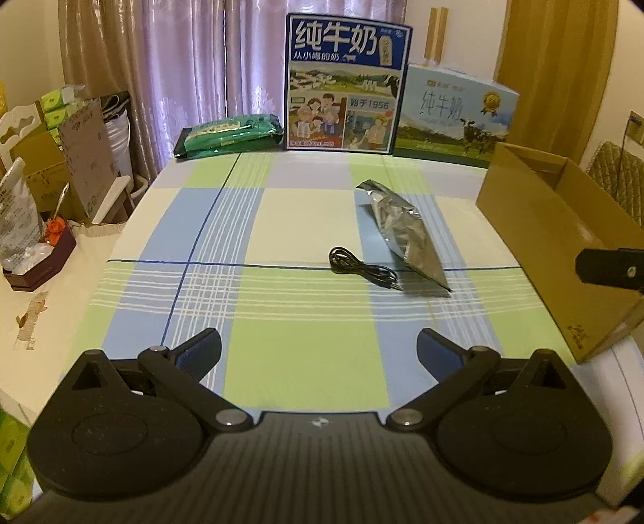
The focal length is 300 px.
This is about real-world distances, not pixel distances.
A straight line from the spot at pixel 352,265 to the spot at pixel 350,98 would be 34.7 cm long.
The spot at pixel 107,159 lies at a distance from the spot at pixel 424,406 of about 142.9 cm.
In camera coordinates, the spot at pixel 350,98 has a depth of 51.0 cm.
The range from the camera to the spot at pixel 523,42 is 49.2 cm.
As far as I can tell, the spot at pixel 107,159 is 102.2 cm from the camera.
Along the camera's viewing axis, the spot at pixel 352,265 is 35.6 cm out.
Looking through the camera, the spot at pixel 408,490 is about 3.9 cm away.
